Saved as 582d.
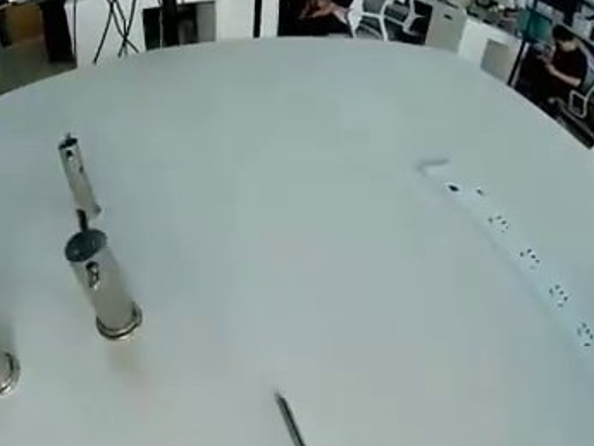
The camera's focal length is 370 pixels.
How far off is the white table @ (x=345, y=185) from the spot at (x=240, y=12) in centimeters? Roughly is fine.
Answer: My estimate is 189 cm.
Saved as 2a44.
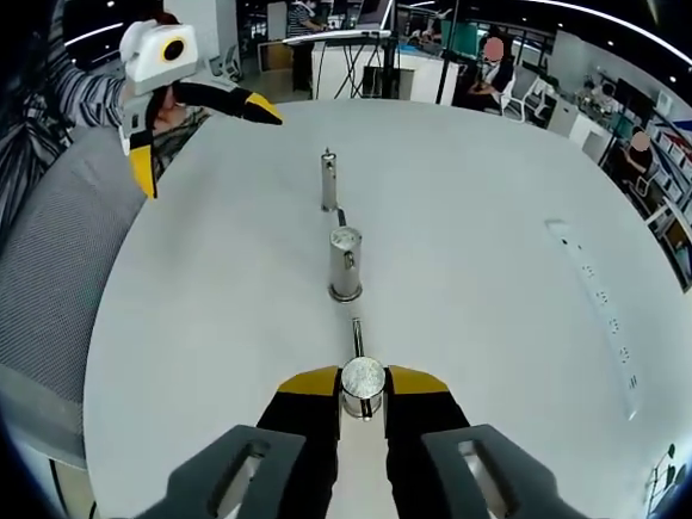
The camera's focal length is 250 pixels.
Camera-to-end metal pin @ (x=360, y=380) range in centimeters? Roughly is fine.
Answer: 10 cm or so.
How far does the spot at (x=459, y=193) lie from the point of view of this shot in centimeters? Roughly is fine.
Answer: Approximately 29 cm.
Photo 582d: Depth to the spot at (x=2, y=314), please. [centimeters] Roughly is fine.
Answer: About 16 cm.
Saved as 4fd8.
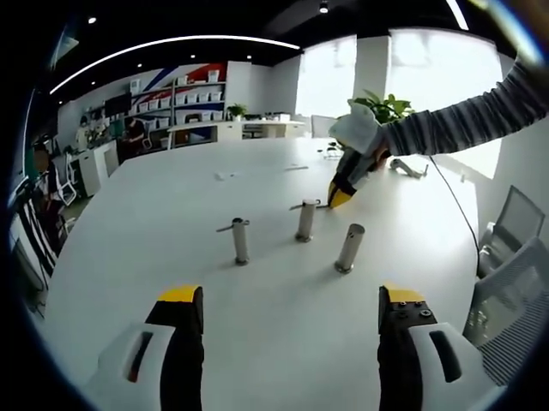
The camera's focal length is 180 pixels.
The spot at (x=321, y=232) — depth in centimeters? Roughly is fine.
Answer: About 29 cm.
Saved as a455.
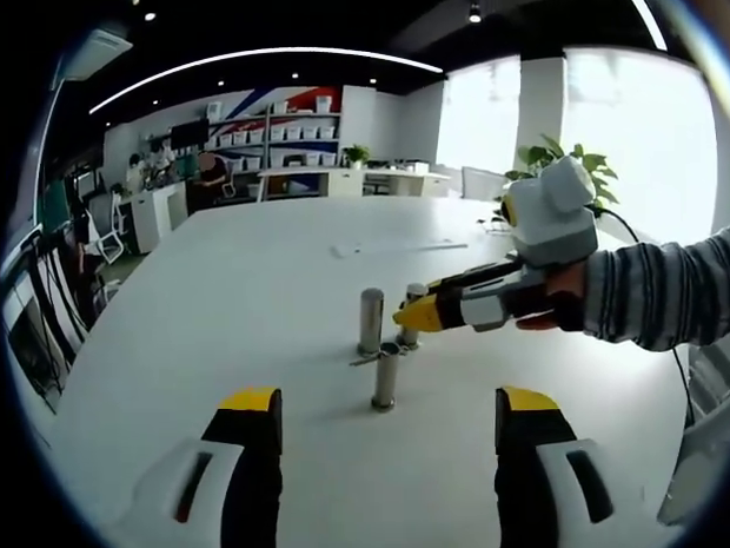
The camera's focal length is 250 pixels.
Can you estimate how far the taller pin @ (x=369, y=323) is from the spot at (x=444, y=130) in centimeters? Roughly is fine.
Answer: 457 cm
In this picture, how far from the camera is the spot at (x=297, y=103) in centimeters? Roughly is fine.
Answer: About 427 cm from the camera.
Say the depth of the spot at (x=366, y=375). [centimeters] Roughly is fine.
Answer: 21 cm.
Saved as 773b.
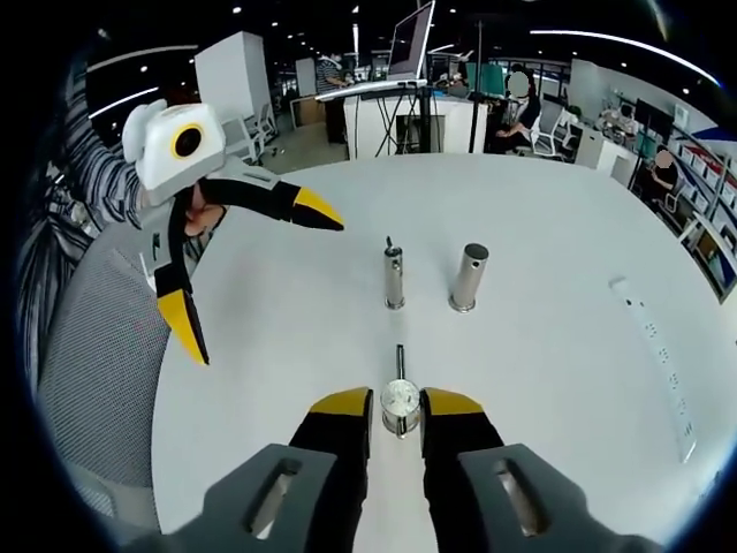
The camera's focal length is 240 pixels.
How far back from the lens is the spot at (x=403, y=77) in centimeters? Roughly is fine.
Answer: It's roughly 47 cm from the lens.
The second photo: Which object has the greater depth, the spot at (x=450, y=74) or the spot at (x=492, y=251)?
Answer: The spot at (x=450, y=74) is more distant.
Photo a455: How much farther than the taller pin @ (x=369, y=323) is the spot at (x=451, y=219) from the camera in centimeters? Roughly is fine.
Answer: Roughly 55 cm farther from the camera.
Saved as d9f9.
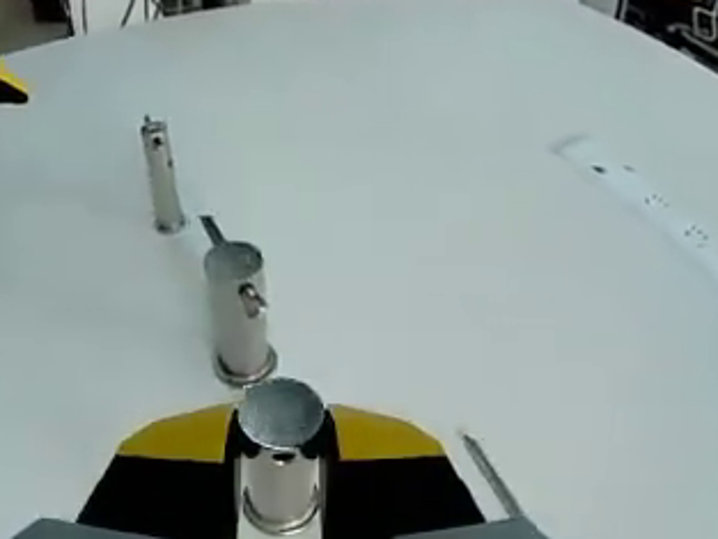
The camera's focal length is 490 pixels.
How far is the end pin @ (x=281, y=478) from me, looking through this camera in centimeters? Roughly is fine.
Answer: Roughly 11 cm.
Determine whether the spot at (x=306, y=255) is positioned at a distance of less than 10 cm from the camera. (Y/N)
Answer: N.
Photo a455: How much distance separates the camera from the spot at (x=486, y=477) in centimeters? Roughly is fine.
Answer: Looks like 11 cm.
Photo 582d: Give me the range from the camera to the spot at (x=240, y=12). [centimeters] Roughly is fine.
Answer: The spot at (x=240, y=12) sits about 177 cm away.
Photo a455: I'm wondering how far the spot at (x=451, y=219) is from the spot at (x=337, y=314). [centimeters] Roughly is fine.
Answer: About 60 cm apart.
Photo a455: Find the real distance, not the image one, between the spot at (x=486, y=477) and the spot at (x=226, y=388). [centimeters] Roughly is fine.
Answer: Just about 22 cm.
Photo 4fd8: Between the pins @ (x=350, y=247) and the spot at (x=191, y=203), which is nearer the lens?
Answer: That's the pins @ (x=350, y=247).
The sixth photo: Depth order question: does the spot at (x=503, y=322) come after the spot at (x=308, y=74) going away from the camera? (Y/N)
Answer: N.
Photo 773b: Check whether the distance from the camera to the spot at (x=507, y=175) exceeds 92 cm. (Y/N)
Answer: N.
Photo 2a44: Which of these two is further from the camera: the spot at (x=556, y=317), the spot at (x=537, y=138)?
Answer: The spot at (x=537, y=138), it's more distant.
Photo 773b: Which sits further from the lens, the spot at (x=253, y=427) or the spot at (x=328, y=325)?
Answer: the spot at (x=328, y=325)
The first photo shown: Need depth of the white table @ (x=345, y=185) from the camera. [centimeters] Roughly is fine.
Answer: About 30 cm.
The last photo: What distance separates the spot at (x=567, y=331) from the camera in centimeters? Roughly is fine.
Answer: Looks like 23 cm.
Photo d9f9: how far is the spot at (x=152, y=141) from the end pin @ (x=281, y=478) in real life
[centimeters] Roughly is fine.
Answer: Looks like 16 cm.
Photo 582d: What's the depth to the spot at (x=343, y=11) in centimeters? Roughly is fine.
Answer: It's roughly 211 cm from the lens.
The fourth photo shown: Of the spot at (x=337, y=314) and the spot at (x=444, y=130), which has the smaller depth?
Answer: The spot at (x=337, y=314) sits closer.
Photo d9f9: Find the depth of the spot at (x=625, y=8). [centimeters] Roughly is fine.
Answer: It's roughly 311 cm from the lens.
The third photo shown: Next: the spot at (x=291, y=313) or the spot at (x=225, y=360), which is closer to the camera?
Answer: Should be the spot at (x=225, y=360).
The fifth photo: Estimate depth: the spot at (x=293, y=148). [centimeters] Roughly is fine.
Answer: It's roughly 326 cm from the lens.
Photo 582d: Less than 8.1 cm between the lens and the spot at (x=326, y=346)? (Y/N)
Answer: N.
